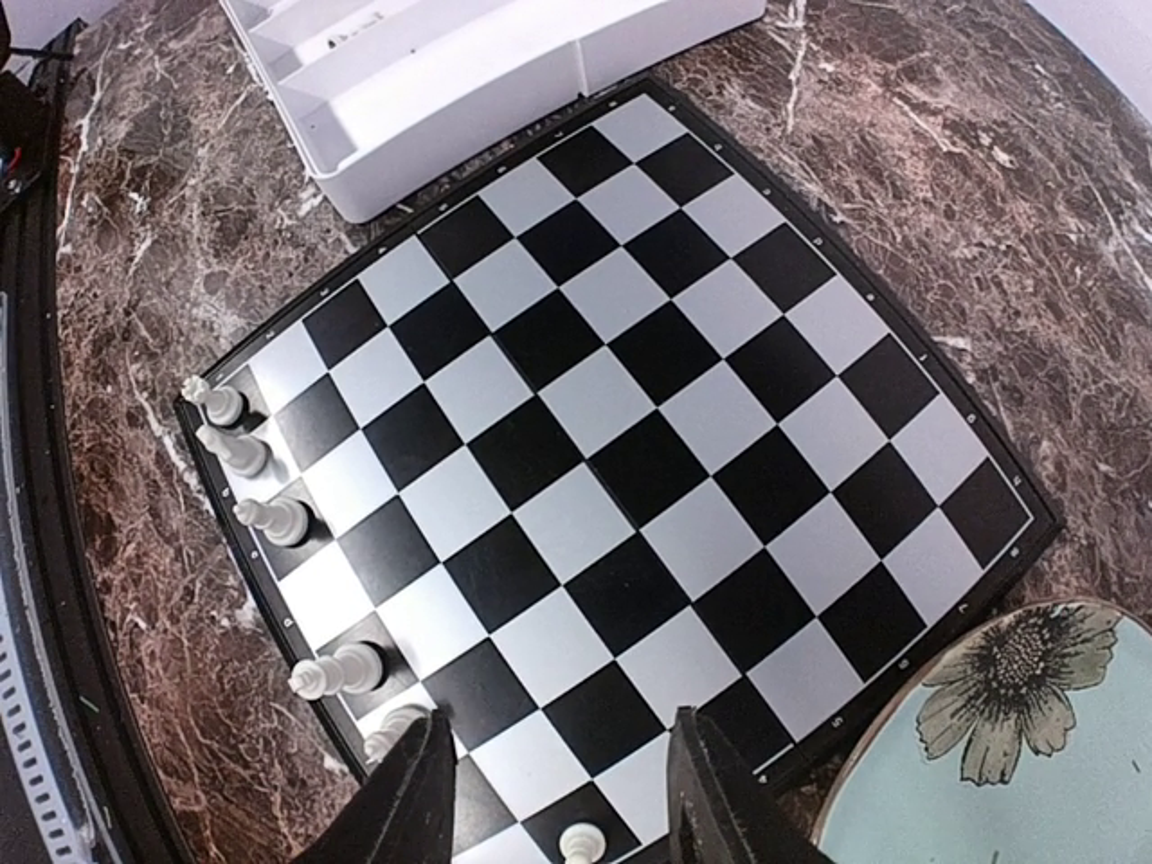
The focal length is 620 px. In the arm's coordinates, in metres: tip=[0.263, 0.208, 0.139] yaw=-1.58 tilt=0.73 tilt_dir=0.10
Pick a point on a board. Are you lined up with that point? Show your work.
Board: pixel (630, 454)
Where the gripper would land, going straight down: (597, 675)
Gap right in the image ≈ 0.013 m
Gap up in the image ≈ 0.077 m
Image right, in the arm's axes = (cos(yaw), sin(yaw)) = (cos(-1.58), sin(-1.58)) = (-0.009, -1.000)
Image up, in the arm's axes = (-sin(yaw), cos(yaw)) = (1.000, -0.009)
Move = gap right × image right + gap up × image up = 0.013 × (-0.009, -1.000) + 0.077 × (1.000, -0.009) = (0.077, -0.014) m
New position = tip + move = (0.263, 0.208) + (0.077, -0.014) = (0.340, 0.194) m
Distance to move = √(0.077² + (-0.014)²) = 0.078 m
Lined up (within 0.02 m)? 0.078 ≥ 0.02, so no
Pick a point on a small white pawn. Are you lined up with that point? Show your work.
Small white pawn: pixel (281, 517)
Where the gripper would land, going straight down: (597, 675)
Gap right in the image ≈ -0.118 m
Gap up in the image ≈ 0.054 m
Image right, in the arm's axes = (cos(yaw), sin(yaw)) = (cos(-1.58), sin(-1.58)) = (-0.009, -1.000)
Image up, in the arm's axes = (-sin(yaw), cos(yaw)) = (1.000, -0.009)
Move = gap right × image right + gap up × image up = -0.118 × (-0.009, -1.000) + 0.054 × (1.000, -0.009) = (0.055, 0.118) m
New position = tip + move = (0.263, 0.208) + (0.055, 0.118) = (0.318, 0.326) m
Distance to move = √(0.055² + 0.118²) = 0.130 m
Lined up (within 0.02 m)? 0.130 ≥ 0.02, so no
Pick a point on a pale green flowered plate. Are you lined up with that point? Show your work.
Pale green flowered plate: pixel (1010, 756)
Where the gripper would land, going straight down: (597, 675)
Gap right in the image ≈ 0.165 m
Gap up in the image ≈ -0.051 m
Image right, in the arm's axes = (cos(yaw), sin(yaw)) = (cos(-1.58), sin(-1.58)) = (-0.009, -1.000)
Image up, in the arm's axes = (-sin(yaw), cos(yaw)) = (1.000, -0.009)
Move = gap right × image right + gap up × image up = 0.165 × (-0.009, -1.000) + (-0.051) × (1.000, -0.009) = (-0.052, -0.165) m
New position = tip + move = (0.263, 0.208) + (-0.052, -0.165) = (0.211, 0.043) m
Distance to move = √((-0.052)² + (-0.165)²) = 0.173 m
Lined up (within 0.02 m)? 0.173 ≥ 0.02, so no
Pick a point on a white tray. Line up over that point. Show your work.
White tray: pixel (389, 90)
Where the gripper would land, going straight down: (597, 675)
Gap right in the image ≈ -0.109 m
Gap up in the image ≈ 0.294 m
Image right, in the arm's axes = (cos(yaw), sin(yaw)) = (cos(-1.58), sin(-1.58)) = (-0.009, -1.000)
Image up, in the arm's axes = (-sin(yaw), cos(yaw)) = (1.000, -0.009)
Move = gap right × image right + gap up × image up = -0.109 × (-0.009, -1.000) + 0.294 × (1.000, -0.009) = (0.295, 0.106) m
New position = tip + move = (0.263, 0.208) + (0.295, 0.106) = (0.558, 0.314) m
Distance to move = √(0.295² + 0.106²) = 0.313 m
Lined up before the move (within 0.02 m)? 0.313 ≥ 0.02, so no
